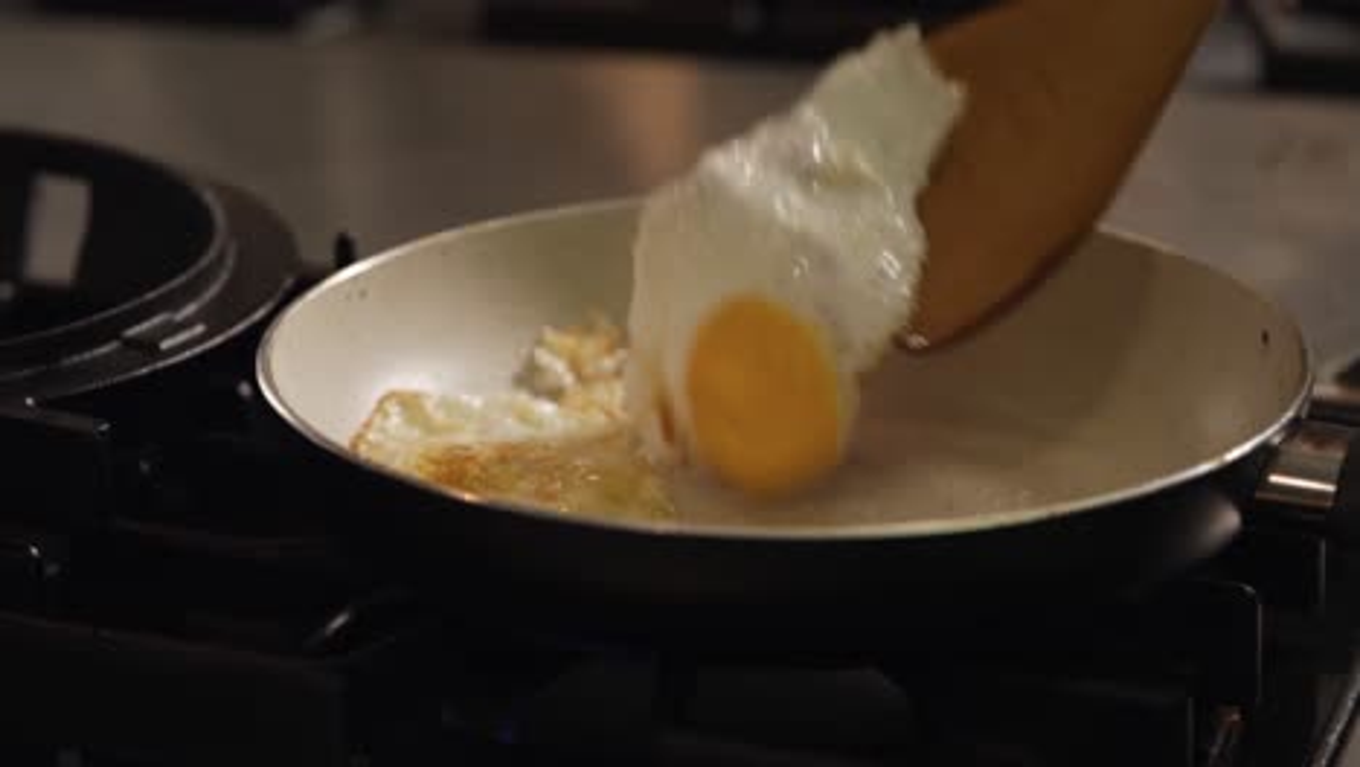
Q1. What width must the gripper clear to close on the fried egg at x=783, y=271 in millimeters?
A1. My estimate is 69 millimetres.

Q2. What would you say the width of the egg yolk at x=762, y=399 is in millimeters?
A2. Somewhere near 37 millimetres.

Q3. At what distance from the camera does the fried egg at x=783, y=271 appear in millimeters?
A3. The depth is 784 millimetres.

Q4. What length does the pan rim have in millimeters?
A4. Somewhere around 217 millimetres.

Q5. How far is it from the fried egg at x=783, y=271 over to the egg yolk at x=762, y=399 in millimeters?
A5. My estimate is 31 millimetres.

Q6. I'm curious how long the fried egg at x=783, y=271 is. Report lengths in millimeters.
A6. About 120 millimetres.

